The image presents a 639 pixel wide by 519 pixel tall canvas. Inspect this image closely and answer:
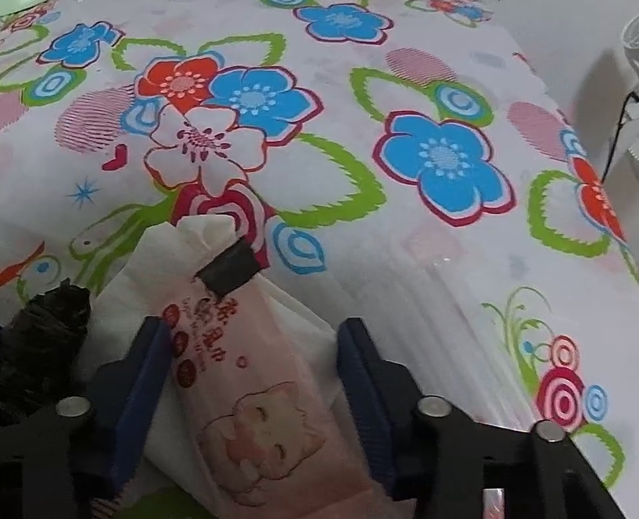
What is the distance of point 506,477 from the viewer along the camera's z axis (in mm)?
71

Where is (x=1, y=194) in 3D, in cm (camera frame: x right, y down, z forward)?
(-16.5, -3.2, 16.5)

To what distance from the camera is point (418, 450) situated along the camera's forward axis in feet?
0.246

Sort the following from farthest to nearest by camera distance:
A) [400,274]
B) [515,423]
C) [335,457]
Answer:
1. [400,274]
2. [515,423]
3. [335,457]

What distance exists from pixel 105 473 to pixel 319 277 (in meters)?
0.115

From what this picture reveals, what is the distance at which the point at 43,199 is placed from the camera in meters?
0.167

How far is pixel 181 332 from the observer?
11.5cm

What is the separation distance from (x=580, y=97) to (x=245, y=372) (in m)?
0.768

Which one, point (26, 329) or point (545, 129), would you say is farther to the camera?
point (545, 129)

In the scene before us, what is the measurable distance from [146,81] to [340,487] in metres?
0.246

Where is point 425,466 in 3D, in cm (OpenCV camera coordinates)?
(2.2, 4.0, 7.1)

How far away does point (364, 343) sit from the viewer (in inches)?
4.27

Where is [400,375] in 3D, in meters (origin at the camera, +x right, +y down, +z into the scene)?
(0.020, 0.028, 0.096)

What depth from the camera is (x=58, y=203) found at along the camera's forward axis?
0.547 ft

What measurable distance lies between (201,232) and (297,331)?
5.4 centimetres

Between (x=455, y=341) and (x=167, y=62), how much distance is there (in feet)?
0.800

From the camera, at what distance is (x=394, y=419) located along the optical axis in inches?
3.18

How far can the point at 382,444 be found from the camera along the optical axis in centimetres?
8.0

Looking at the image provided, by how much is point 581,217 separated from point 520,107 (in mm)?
102

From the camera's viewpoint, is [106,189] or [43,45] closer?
[106,189]

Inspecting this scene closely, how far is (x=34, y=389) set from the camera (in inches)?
3.94

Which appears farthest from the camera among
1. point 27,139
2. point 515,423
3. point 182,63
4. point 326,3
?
point 326,3

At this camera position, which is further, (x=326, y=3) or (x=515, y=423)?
(x=326, y=3)
